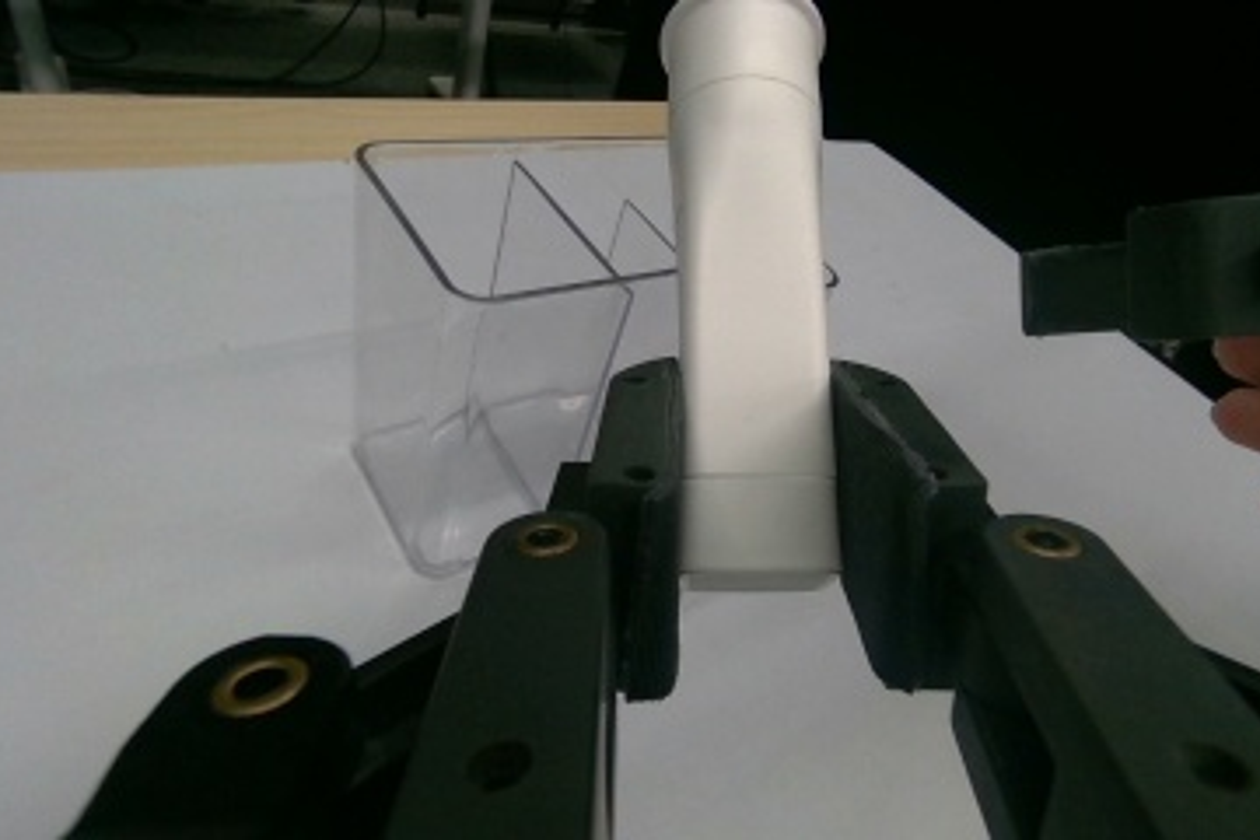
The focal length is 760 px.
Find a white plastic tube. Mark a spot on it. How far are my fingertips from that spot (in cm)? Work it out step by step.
Where the fingertips would meet: at (767, 433), depth ≈ 11.2 cm
White plastic tube: at (740, 43), depth ≈ 10.2 cm
Forward = object depth − fingertip depth = 10.2 − 11.2 = -1.0 cm
Right of the fingertips ≈ -0.4 cm
Down from the fingertips ≈ -5.3 cm
Total distance = √(forward² + right² + down²) = √((-1.0)² + (-0.4)² + (-5.3)²) = 5.4 cm
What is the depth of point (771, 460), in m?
0.086
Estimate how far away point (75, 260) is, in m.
0.255
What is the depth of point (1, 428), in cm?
20.6
